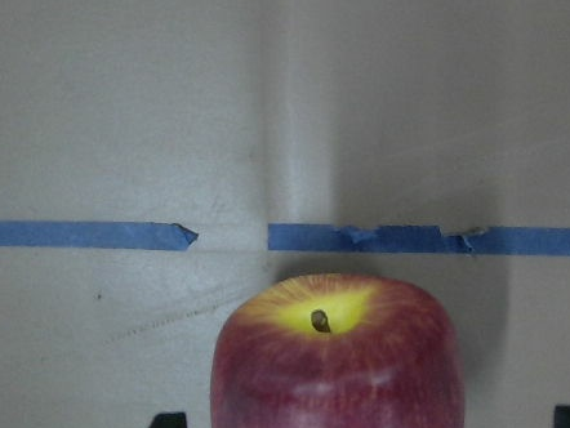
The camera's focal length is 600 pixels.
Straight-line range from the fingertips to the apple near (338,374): 0.8 in.
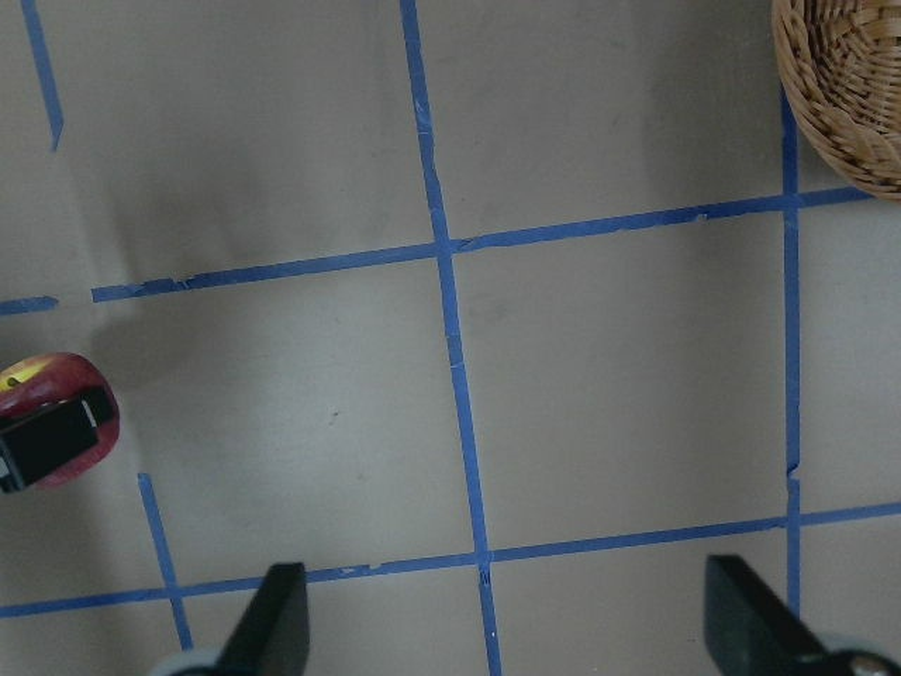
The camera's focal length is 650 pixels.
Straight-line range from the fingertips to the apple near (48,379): 13.0 in.
